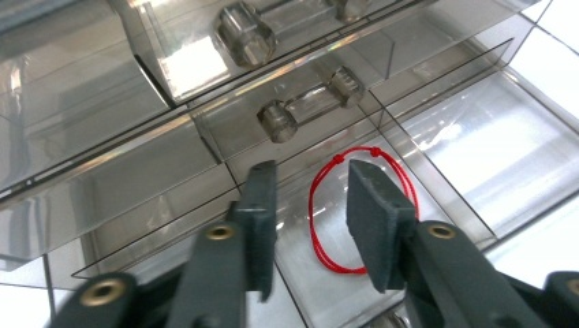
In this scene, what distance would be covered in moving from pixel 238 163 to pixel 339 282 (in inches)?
2.88

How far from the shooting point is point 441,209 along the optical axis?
12.8 cm

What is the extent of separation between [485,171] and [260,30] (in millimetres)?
123

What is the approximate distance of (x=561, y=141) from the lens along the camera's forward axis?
0.444 ft

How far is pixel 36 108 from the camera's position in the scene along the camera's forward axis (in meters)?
0.063

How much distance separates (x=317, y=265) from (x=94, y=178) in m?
0.087

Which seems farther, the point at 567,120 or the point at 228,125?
the point at 567,120

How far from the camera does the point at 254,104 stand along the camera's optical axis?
92 millimetres

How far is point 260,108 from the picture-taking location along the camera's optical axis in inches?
3.72

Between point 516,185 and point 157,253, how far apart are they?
0.533ft

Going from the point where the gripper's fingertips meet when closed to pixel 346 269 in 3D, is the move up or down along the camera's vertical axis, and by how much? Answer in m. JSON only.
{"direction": "down", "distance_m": 0.035}

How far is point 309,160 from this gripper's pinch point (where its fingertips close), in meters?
0.034

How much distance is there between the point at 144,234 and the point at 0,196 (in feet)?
0.223

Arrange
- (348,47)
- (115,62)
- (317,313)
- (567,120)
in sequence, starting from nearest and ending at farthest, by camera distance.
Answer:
(115,62) < (348,47) < (317,313) < (567,120)

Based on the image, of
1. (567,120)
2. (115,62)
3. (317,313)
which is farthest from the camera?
(567,120)

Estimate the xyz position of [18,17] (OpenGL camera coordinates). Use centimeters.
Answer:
(-4.6, 2.5, -5.0)

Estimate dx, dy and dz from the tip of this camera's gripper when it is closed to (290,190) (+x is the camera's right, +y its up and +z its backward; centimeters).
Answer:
(-0.9, -0.5, -2.7)

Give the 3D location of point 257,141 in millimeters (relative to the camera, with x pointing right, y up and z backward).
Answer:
(-12, 8, -107)

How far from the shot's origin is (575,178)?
0.417 ft

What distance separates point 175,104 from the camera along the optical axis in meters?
0.079

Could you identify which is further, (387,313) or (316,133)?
(316,133)

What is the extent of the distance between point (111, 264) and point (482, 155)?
177mm

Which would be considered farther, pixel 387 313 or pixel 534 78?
pixel 534 78

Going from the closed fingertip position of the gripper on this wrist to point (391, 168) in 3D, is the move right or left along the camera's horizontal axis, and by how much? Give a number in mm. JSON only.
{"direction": "right", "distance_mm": 38}

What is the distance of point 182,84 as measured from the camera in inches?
2.94

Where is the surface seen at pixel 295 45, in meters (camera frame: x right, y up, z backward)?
(0.002, 0.032, -0.079)

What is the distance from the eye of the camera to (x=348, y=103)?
0.099m
